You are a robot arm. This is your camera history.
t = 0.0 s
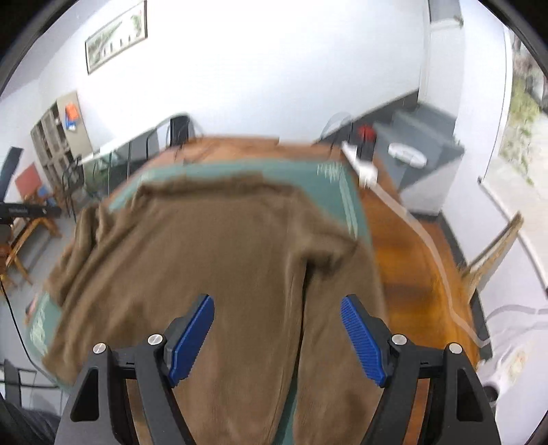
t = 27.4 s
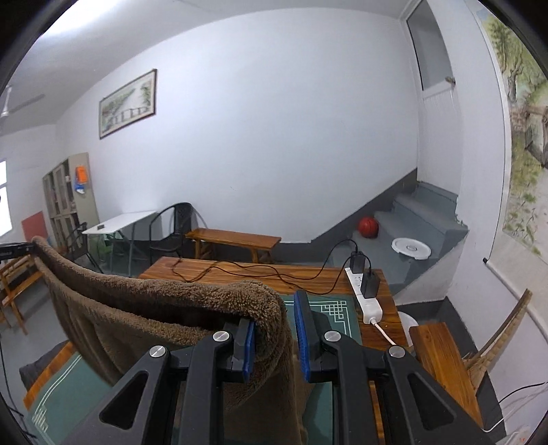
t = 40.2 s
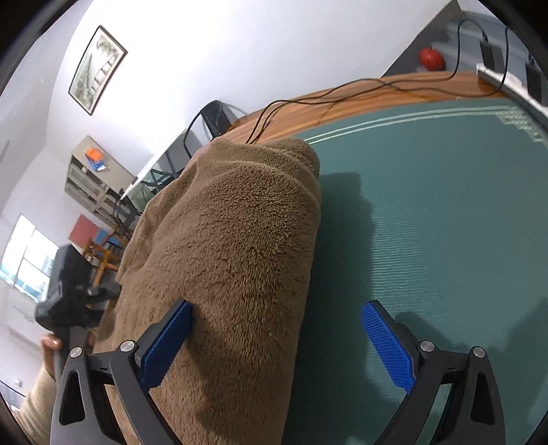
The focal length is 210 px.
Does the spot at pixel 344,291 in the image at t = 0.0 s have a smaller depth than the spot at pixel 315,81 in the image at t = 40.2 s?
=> yes
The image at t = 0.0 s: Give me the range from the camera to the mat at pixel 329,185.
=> 50.8 cm
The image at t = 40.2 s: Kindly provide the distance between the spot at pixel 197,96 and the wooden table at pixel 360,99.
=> 181.7 cm
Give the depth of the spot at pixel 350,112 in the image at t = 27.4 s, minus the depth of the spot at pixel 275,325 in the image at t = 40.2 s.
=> 147.9 cm
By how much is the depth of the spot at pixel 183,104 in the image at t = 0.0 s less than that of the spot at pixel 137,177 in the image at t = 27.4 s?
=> 37.4 cm
